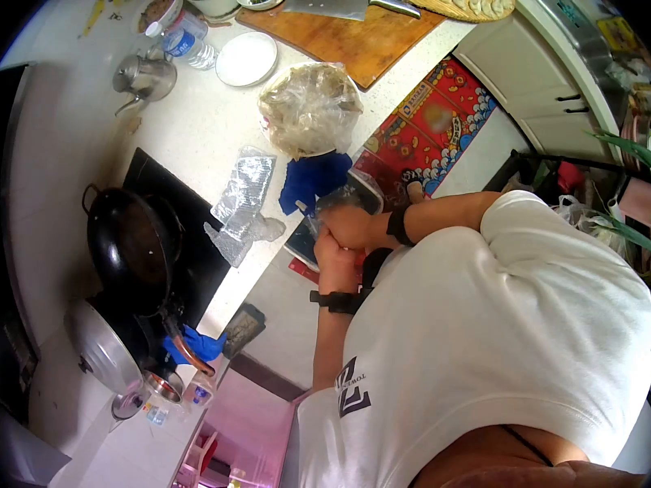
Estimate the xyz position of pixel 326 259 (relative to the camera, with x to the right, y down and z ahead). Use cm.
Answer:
(0.2, 2.7, 45.5)

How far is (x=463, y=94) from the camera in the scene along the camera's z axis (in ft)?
3.493

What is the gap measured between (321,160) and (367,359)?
0.389 meters

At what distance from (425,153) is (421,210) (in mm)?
1028

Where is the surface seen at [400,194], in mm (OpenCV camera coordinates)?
(392, -263, 1261)

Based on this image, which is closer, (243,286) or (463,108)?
(243,286)

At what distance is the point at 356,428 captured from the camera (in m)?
0.179

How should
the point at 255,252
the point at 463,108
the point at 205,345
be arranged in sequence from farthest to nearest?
the point at 463,108, the point at 205,345, the point at 255,252

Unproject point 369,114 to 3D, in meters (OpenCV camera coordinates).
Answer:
(0.091, -0.272, 0.469)

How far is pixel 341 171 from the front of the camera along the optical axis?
514 millimetres

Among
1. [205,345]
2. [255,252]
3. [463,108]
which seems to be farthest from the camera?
[463,108]

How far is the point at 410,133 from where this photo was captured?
1.169 meters

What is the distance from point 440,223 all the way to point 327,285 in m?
0.220

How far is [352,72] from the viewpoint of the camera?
0.424 m

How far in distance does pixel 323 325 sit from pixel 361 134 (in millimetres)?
387

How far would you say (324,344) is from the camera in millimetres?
423

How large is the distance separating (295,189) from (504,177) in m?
1.290

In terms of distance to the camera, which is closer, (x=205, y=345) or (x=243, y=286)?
(x=243, y=286)

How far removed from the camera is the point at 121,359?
467 millimetres

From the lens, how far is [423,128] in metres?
1.161

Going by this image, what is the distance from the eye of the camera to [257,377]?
2.159 metres

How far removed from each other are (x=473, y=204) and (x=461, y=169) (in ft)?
3.751
